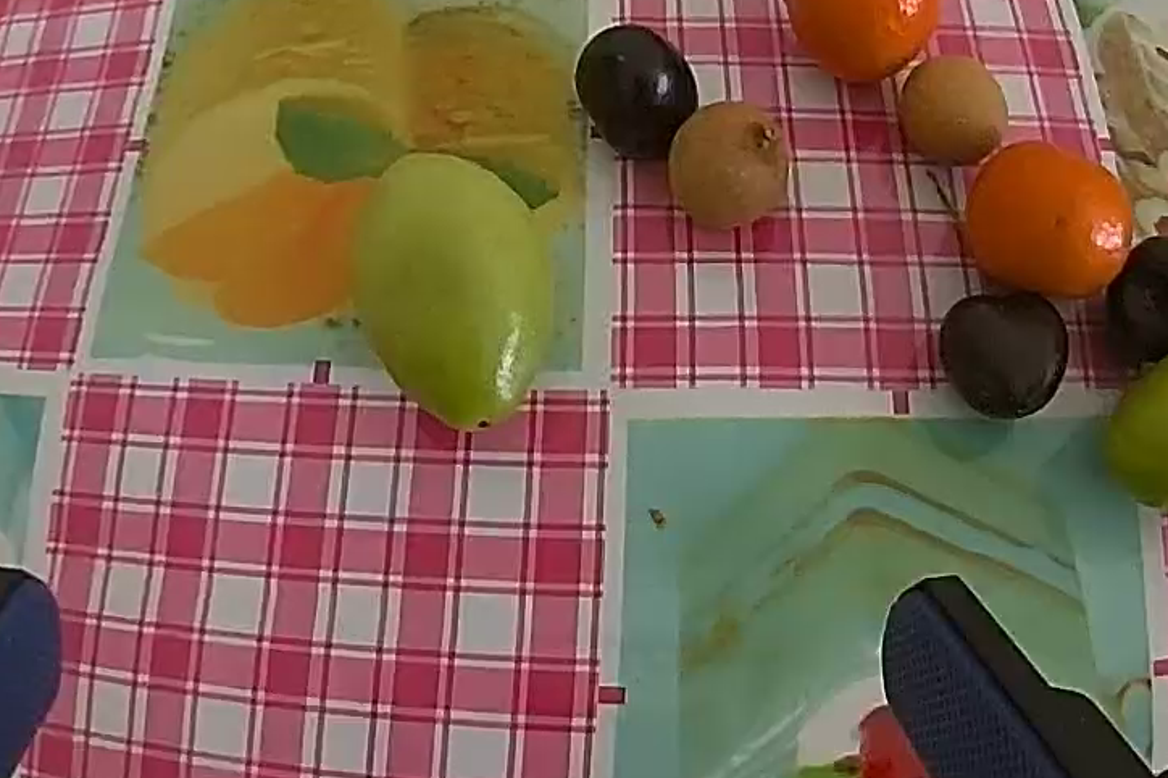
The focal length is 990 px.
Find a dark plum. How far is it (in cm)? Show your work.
Pixel: (629, 78)
Edges: (588, 42), (677, 131)
Span in the image = sqrt((677 - 588)^2 + (131 - 42)^2) = 126 px
Actual span: about 2.7 cm
Distance = focal length * actual span / span in the image = 990 * 2.7 / 126 = 21.2 cm
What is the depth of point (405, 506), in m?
0.20
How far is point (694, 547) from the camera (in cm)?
18.4
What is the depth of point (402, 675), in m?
0.18
